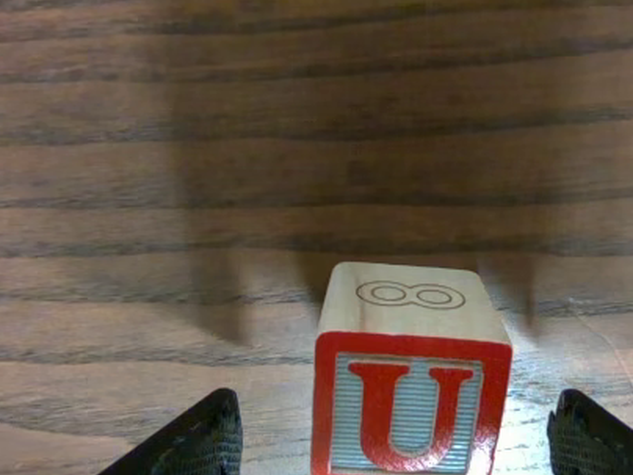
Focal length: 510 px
[request] Compare the depth of pixel (207, 278) and pixel (201, 449); which is closer to the camera?
[reply] pixel (201, 449)
[request] Along the optical axis, what's the offset from pixel (618, 21) to pixel (154, 215) (centimeters)?
[reply] 2.2
[request] what is distance of pixel (378, 7) to the camera
I need it in centimeters.
[reply] 9.0
[request] the depth at pixel (79, 97) (centimeters)?
[reply] 10.1
[request] How far is pixel (127, 397) from me, looking through this camera (centimeters)?
[reply] 12.0
